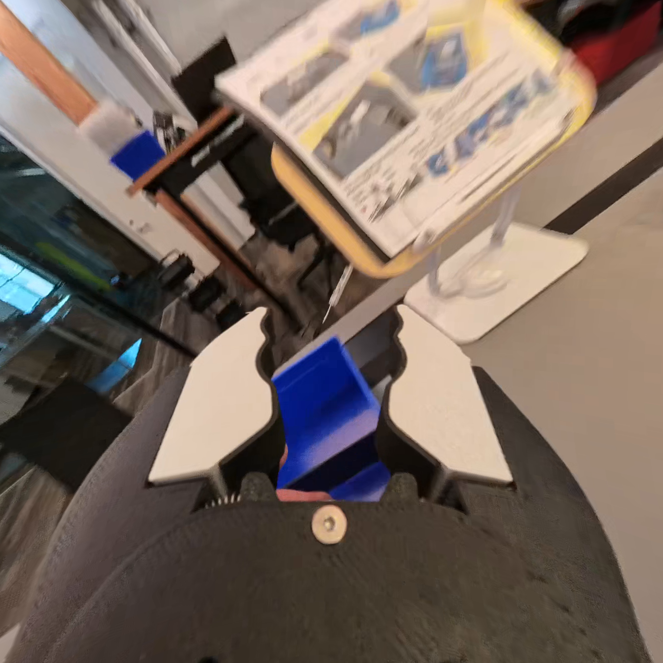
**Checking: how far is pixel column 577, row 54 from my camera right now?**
~184.7 centimeters

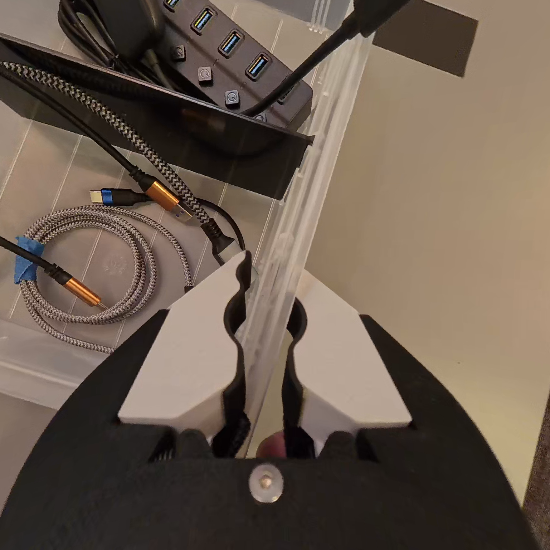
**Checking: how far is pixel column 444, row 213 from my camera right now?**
~21.0 centimeters

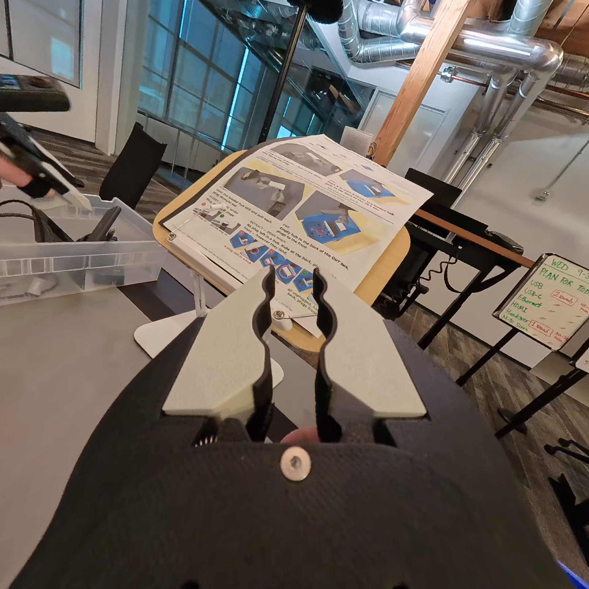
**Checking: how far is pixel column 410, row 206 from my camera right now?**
~38.8 centimeters

